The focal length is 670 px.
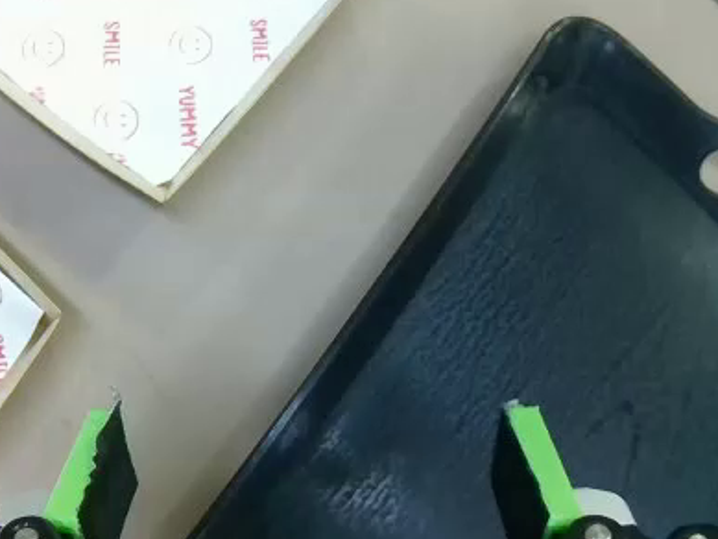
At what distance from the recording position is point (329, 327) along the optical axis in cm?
25.6

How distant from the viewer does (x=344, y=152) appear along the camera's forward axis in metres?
0.27

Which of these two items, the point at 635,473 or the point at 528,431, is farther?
the point at 635,473

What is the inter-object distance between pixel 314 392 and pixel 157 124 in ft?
0.39

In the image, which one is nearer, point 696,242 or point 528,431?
point 528,431

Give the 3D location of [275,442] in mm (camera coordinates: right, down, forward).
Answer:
(-29, 62, 232)

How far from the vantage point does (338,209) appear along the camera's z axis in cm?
26.3

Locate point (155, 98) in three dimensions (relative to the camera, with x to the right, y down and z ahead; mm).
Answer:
(-79, -67, 248)

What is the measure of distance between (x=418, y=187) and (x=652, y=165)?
0.388 feet

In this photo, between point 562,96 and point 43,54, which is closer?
point 43,54

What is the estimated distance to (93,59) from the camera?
24.4cm

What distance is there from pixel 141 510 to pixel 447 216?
0.533 ft

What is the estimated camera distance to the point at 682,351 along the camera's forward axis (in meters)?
0.28

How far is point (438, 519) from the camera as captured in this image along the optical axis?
0.25 m

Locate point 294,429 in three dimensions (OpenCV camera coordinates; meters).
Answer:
(-0.023, 0.058, 0.238)

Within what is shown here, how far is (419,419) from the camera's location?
253 mm

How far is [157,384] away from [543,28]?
0.762 ft

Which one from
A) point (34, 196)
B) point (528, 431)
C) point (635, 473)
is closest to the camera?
point (528, 431)

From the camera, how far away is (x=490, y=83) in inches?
11.20

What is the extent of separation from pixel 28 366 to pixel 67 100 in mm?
105

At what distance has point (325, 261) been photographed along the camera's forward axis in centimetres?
25.9

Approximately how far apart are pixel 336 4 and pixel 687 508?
276 mm

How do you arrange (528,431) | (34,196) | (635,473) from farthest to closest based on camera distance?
(635,473) > (34,196) > (528,431)
